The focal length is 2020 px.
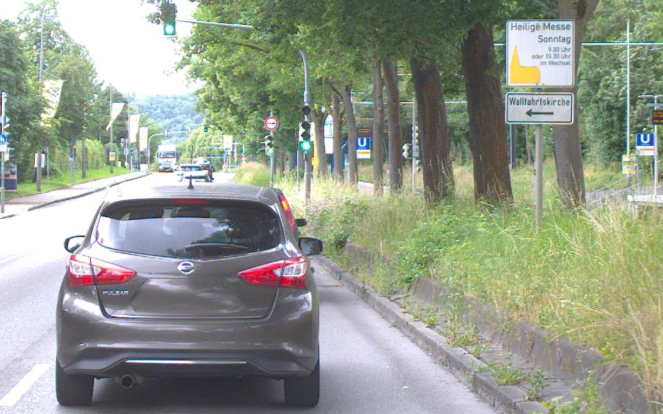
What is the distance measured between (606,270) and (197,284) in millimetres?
2958

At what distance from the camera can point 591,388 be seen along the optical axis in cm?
1304

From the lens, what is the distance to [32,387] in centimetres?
1466

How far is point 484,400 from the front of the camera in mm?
14368

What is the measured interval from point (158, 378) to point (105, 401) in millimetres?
832

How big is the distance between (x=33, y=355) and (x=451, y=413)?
17.0 ft

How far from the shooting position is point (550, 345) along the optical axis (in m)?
15.0

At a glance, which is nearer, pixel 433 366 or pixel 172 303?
pixel 172 303

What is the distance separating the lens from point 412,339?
19836mm

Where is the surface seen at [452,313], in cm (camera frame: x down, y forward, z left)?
(101, 1937, -116)

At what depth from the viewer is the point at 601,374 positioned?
1247cm

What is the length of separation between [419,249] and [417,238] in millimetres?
2334

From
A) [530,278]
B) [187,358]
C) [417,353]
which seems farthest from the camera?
[417,353]

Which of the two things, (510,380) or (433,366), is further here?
(433,366)

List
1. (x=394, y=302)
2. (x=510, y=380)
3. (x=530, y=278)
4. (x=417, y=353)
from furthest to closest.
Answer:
(x=394, y=302)
(x=417, y=353)
(x=530, y=278)
(x=510, y=380)

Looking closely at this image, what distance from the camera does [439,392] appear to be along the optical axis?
14.9 m

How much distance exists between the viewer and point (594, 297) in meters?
13.9

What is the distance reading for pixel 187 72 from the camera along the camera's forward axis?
66993mm

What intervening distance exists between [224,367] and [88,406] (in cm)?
106

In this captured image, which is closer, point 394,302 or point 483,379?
point 483,379

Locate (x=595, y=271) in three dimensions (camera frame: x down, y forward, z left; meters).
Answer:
(0.47, 14.78, -1.92)

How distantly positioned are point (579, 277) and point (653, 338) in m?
3.35

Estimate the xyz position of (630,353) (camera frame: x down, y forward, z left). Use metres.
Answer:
(0.89, 12.48, -1.83)
